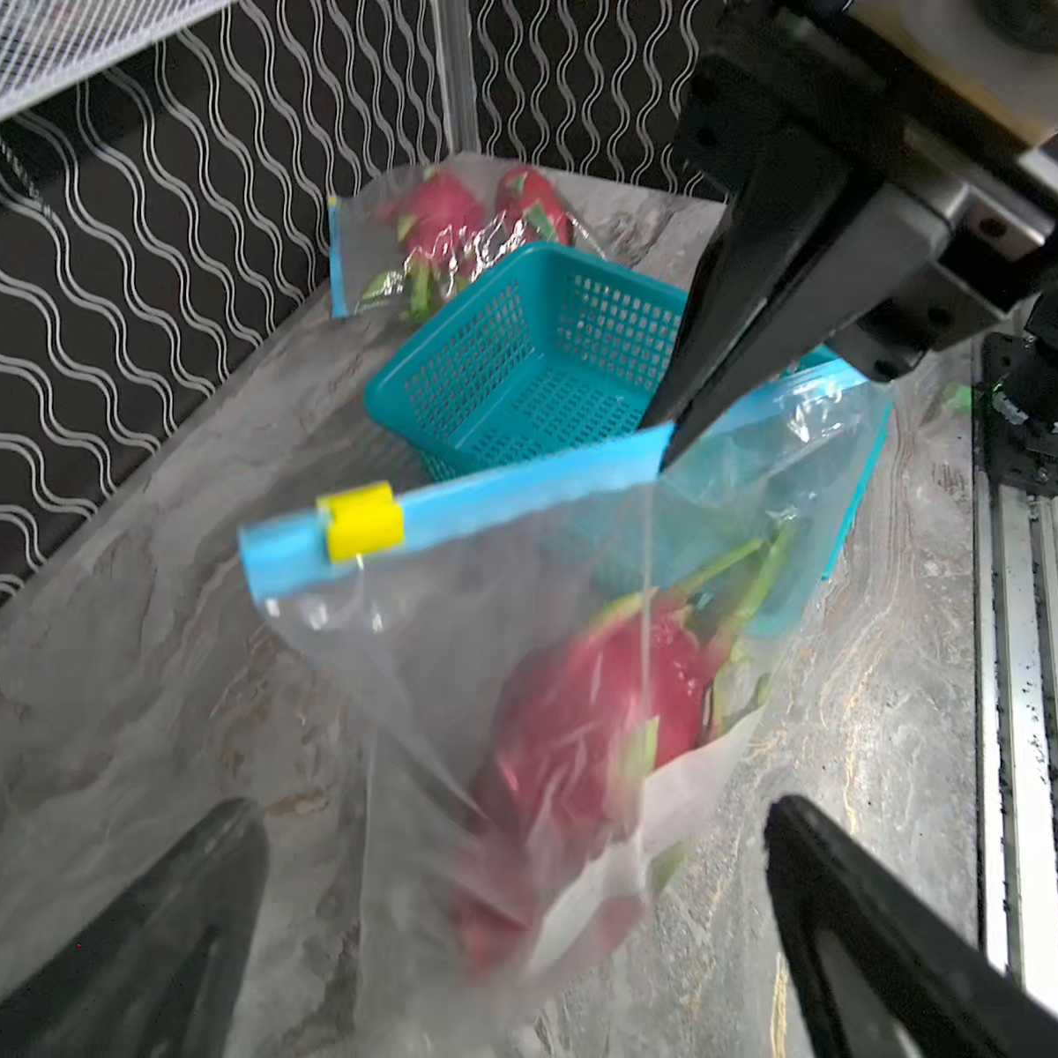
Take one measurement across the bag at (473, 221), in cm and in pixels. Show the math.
Physical size ~ 26.5 cm
Edge pixels: (331, 273), (556, 192)
Apparent size = sqrt((556 - 331)**2 + (273 - 192)**2) = 239 px
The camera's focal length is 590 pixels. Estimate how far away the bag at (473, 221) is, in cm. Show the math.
Distance from the camera = focal length * physical size / apparent size = 590 * 26.5 / 239 = 65.4 cm
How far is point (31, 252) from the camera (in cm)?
46.2
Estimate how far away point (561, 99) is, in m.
0.839
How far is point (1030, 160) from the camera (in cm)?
13.3
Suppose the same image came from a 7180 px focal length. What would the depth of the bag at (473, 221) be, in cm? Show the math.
Distance from the camera = focal length * physical size / apparent size = 7180 * 26.5 / 239 = 796.1 cm
